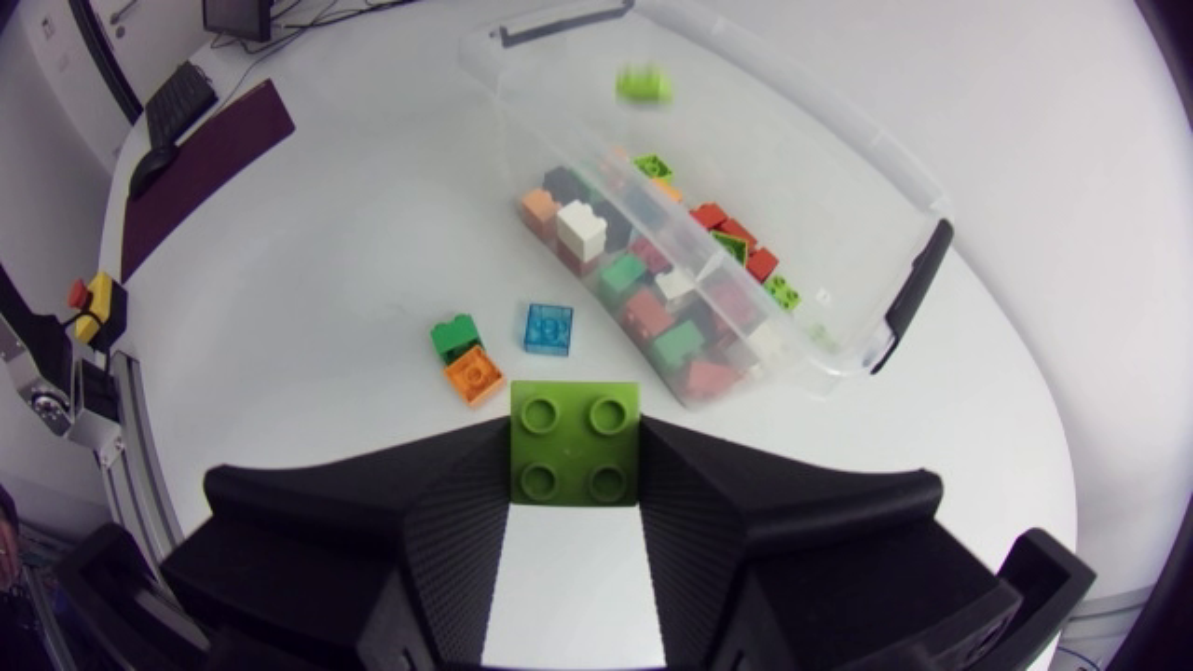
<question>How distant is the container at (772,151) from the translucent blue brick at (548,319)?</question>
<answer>roughly 8.2 in</answer>
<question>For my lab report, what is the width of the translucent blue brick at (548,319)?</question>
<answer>roughly 1.3 in</answer>
